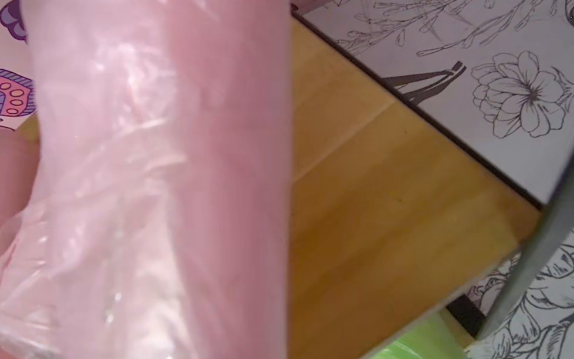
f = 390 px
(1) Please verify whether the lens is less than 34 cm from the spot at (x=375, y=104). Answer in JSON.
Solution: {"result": true}
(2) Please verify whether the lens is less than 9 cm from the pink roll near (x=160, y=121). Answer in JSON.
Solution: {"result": true}
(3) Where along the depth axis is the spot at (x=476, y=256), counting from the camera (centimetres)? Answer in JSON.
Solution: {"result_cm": 12}
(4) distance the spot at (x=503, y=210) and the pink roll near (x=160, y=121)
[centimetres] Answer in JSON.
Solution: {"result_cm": 11}
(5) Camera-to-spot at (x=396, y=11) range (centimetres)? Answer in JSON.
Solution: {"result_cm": 38}
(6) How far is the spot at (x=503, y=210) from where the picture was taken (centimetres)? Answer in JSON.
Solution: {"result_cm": 13}
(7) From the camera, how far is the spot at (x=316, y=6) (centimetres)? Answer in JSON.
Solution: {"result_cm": 42}
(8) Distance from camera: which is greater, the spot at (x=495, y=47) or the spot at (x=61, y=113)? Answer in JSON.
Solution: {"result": "spot at (x=495, y=47)"}
